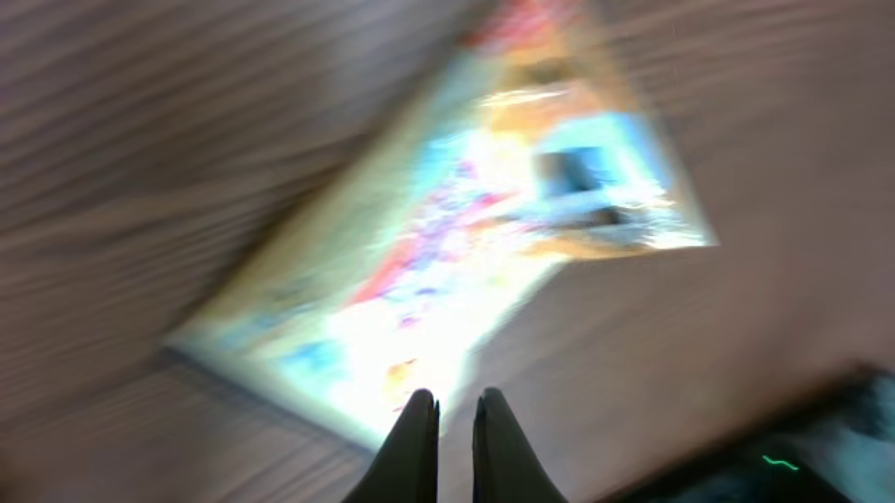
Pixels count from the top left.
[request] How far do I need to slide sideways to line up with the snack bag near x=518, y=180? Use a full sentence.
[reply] The side-to-side move that centers the gripper on the snack bag near x=518, y=180 is 3.5 centimeters to the right.
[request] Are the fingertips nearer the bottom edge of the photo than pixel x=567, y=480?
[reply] No.
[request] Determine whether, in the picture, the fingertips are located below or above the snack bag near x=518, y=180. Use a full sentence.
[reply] The fingertips appear below the snack bag near x=518, y=180 in the picture.
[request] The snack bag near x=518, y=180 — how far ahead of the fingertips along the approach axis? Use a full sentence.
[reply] To be level with the snack bag near x=518, y=180, the gripper must still advance 14.9 centimeters.
